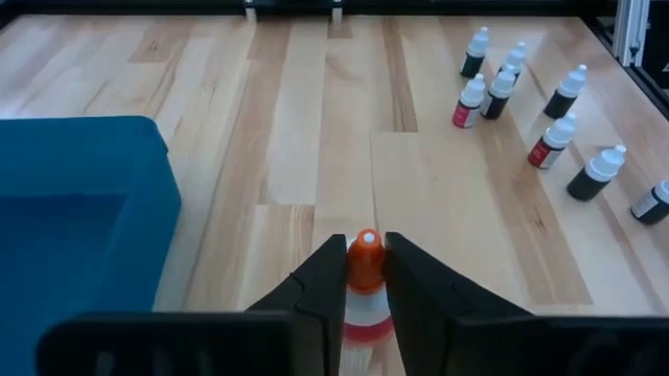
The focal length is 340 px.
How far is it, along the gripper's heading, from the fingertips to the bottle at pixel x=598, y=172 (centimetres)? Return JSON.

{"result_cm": 12.9}

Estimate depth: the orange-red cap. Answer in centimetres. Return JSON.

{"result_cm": 9.9}

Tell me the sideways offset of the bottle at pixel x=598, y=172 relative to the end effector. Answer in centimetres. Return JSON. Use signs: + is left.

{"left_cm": -17.2}

